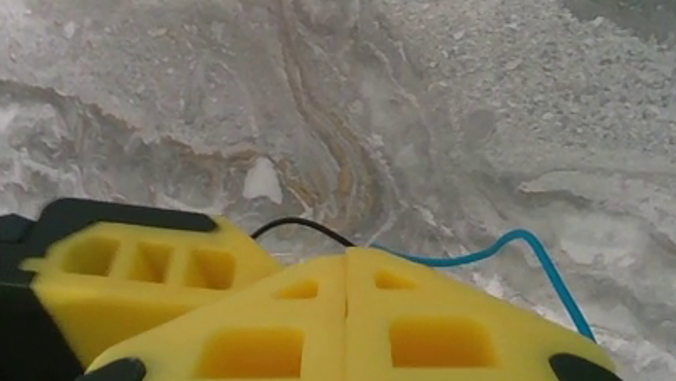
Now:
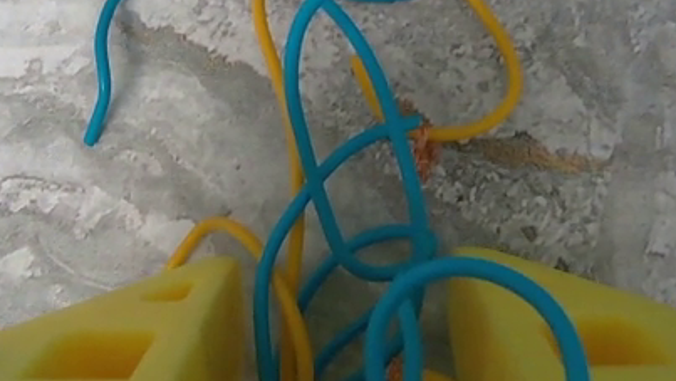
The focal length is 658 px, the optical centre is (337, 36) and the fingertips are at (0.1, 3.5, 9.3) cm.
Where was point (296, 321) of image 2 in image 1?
out of view
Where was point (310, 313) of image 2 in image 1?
out of view
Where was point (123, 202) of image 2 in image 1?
[666, 353]
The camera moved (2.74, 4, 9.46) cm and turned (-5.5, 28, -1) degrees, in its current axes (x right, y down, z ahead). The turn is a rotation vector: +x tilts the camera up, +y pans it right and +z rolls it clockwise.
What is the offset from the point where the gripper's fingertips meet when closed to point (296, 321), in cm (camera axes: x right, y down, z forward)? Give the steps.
Same point in image 1: out of view, so can't triangulate
Depth by eye ≈ 9.5 cm
Right of the camera = (x - centre x) * depth / focal length = (296 - 337) * 9.5 / 658 = -0.6 cm
Down from the camera = (y - centre y) * depth / focal length = (321 - 36) * 9.5 / 658 = 4.1 cm
From the fingertips = (right, down, depth) - fingertips = (-0.6, 4.1, 9.5) - (0.1, 3.5, 9.3) = (-0.7, 0.6, 0.2) cm
If I closed now, would that point be between the fingertips? yes
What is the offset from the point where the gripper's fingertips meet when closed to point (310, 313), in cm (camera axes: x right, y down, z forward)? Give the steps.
Same point in image 1: out of view, so can't triangulate
Depth by eye ≈ 9.8 cm
Right of the camera = (x - centre x) * depth / focal length = (310 - 337) * 9.8 / 658 = -0.4 cm
Down from the camera = (y - centre y) * depth / focal length = (313 - 36) * 9.8 / 658 = 4.1 cm
From the fingertips = (right, down, depth) - fingertips = (-0.4, 4.1, 9.8) - (0.1, 3.5, 9.3) = (-0.5, 0.6, 0.5) cm
If I closed now, would that point be between the fingertips? yes
